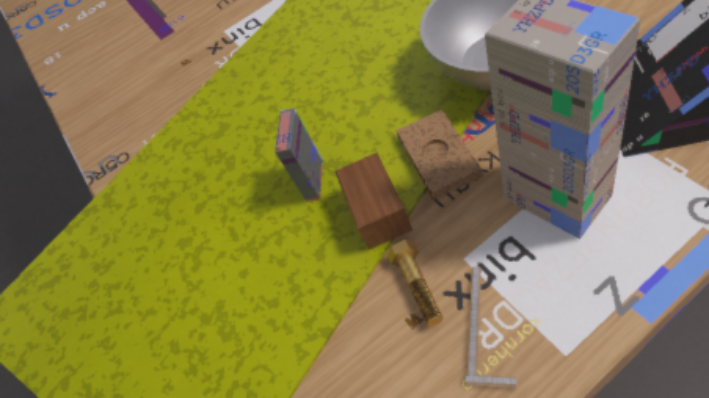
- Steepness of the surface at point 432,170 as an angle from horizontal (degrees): 1
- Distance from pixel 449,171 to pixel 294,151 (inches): 3.9
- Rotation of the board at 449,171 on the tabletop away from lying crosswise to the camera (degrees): 71
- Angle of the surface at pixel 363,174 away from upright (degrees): 90
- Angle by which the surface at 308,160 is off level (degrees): 90
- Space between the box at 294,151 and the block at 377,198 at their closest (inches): 0.7
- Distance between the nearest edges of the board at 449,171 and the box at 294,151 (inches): 2.2
